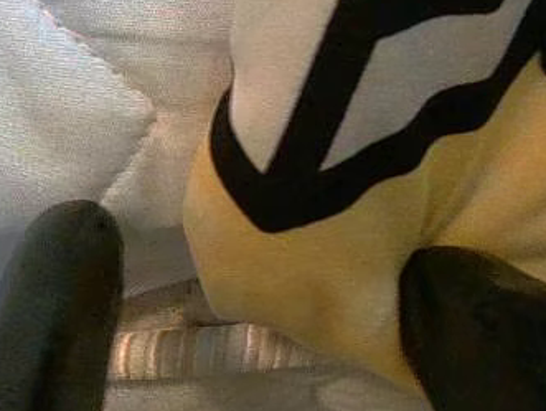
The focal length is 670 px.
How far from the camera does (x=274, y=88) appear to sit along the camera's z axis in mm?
77

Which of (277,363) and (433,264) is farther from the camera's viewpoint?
(277,363)

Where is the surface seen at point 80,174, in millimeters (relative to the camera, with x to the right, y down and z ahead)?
(-29, -5, 99)

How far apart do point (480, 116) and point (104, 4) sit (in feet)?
0.17

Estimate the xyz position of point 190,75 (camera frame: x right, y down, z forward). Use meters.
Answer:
(-0.012, -0.018, 0.093)

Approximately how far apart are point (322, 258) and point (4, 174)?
49 mm

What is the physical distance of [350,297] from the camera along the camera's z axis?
3.77 inches

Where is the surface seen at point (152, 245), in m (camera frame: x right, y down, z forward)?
(-0.020, 0.007, 0.107)

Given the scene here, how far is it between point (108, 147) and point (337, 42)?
0.133ft

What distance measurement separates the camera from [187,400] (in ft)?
0.51

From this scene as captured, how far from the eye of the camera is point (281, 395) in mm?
158

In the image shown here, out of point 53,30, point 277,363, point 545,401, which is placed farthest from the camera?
point 277,363

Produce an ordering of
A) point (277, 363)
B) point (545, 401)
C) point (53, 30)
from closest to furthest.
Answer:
point (545, 401), point (53, 30), point (277, 363)

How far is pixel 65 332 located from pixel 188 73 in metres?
0.04

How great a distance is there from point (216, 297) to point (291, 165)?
0.084ft

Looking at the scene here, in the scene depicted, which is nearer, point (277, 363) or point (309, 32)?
point (309, 32)

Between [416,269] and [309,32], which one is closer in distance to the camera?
[309,32]

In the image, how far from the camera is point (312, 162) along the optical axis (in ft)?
0.27

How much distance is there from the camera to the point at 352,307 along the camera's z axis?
0.316 ft

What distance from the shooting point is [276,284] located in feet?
0.31

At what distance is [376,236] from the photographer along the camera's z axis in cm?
9.2

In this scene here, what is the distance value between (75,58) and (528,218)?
0.219 ft

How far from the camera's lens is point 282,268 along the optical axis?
92 mm
